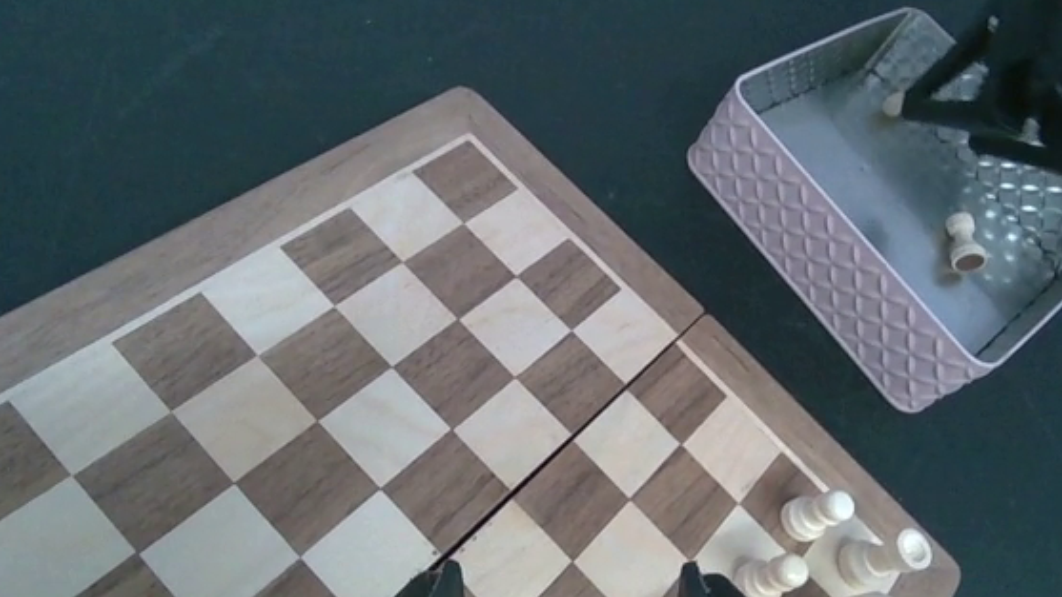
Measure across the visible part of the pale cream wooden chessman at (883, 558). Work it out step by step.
True size: about 3.2 cm
Opposite edges: (840, 568), (931, 549)
Size in the image = sqrt((931 - 840)^2 + (568 - 549)^2) = 93 px
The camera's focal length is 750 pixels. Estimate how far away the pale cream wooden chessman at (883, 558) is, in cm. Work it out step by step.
Depth = focal length * true size / size in the image = 750 * 3.2 / 93 = 25.8 cm
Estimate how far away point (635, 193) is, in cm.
35.6
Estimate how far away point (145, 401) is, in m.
0.22
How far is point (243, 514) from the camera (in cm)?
21.8
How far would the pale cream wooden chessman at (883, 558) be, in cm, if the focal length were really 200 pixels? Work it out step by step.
Depth = focal length * true size / size in the image = 200 * 3.2 / 93 = 6.9 cm
